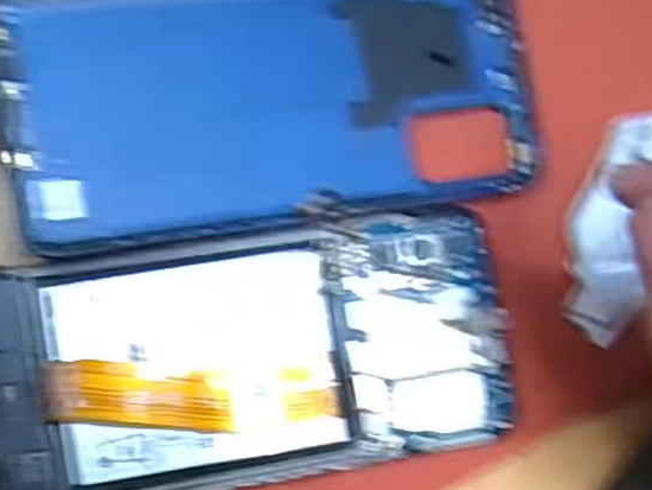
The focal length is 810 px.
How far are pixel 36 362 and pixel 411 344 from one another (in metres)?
0.110

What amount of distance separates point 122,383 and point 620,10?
225 millimetres

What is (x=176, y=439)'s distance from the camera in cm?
21.9

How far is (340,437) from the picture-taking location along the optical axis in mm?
230

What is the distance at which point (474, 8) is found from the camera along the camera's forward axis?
0.276 meters

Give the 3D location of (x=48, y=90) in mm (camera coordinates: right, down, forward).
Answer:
(-76, -41, 221)

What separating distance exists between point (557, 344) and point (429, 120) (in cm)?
8.1

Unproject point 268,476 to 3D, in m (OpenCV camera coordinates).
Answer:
(-0.016, 0.066, 0.225)

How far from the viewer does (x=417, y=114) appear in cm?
26.6

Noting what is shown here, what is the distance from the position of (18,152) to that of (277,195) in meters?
0.073

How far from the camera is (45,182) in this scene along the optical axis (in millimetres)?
217

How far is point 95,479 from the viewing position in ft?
0.689

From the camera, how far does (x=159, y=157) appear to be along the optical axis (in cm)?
22.9

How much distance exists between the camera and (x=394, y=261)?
0.813 feet

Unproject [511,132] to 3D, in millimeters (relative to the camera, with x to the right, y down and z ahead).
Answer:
(58, -34, 276)

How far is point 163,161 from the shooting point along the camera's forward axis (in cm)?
22.9
